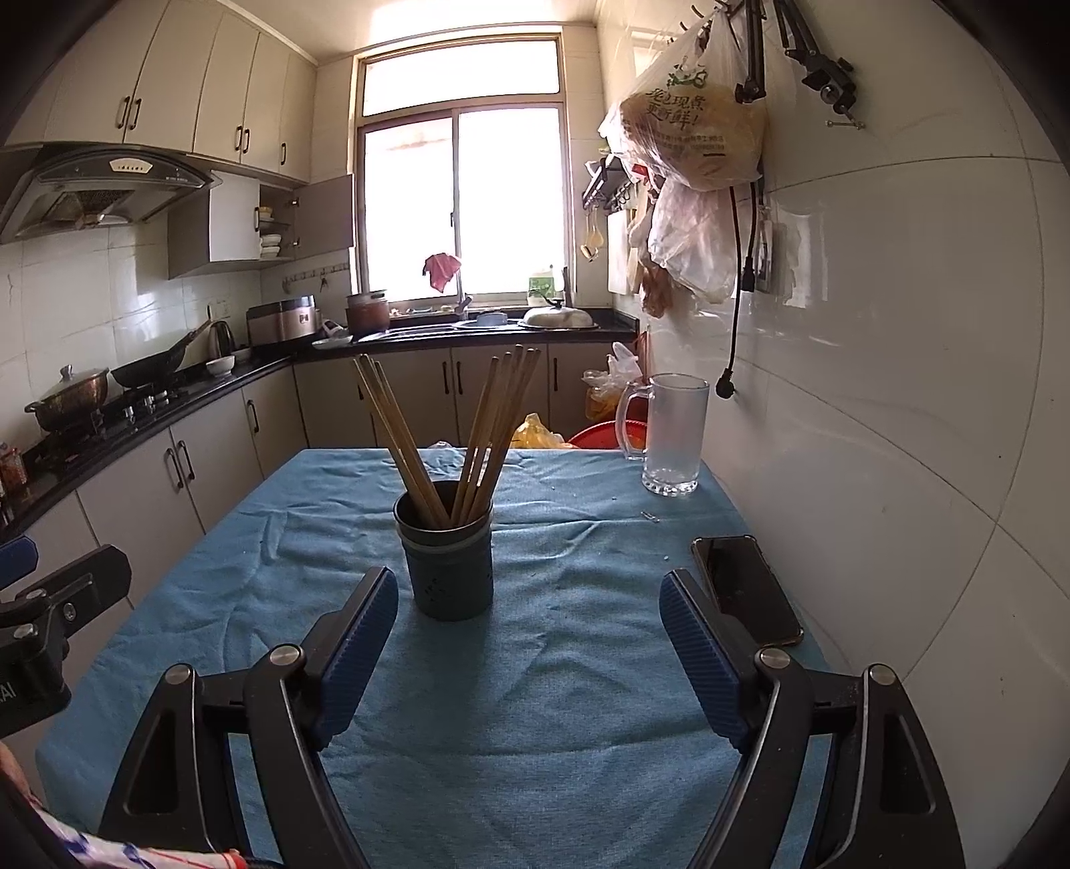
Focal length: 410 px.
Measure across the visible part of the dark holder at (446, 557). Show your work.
True size ~ 7.2 cm
Edge pixels: (405, 557), (491, 554)
Size in the image = sqrt((491 - 405)**2 + (557 - 554)**2) = 86 px
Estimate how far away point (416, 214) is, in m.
1.876
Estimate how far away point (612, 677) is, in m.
0.284
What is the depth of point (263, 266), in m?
1.755
